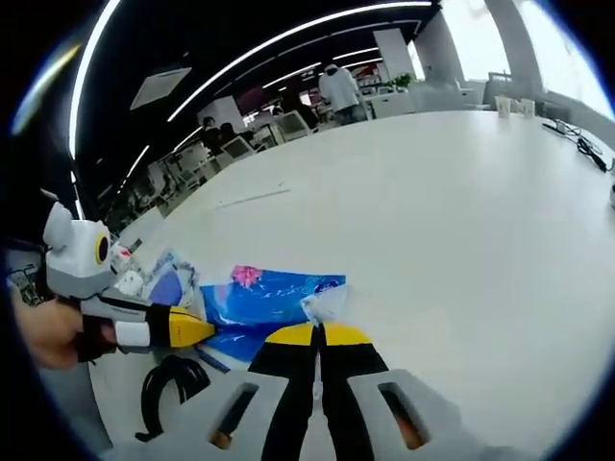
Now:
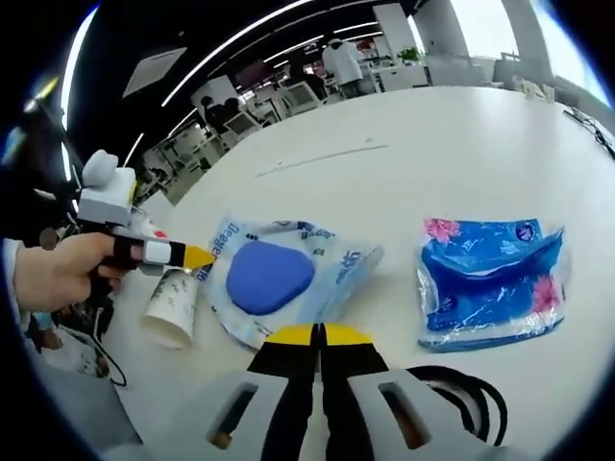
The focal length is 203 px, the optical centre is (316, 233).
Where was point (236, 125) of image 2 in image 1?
[232, 149]
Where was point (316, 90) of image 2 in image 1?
[308, 118]
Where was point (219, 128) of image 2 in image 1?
[216, 150]
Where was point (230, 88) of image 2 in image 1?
[234, 109]
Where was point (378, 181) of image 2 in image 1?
[254, 225]
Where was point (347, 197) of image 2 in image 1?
[229, 238]
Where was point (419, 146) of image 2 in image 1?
[310, 188]
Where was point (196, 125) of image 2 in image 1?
[200, 143]
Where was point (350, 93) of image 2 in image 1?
[343, 120]
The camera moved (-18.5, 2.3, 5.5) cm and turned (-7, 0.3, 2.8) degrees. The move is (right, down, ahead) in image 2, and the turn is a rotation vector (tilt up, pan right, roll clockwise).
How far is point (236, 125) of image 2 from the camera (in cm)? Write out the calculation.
In image 1: (232, 149)
Lens distortion: too large to triangulate
Depth by eye ~ 239.5 cm
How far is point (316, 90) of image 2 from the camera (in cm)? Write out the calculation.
In image 1: (308, 118)
Lens distortion: too large to triangulate
Depth by eye ~ 206.4 cm
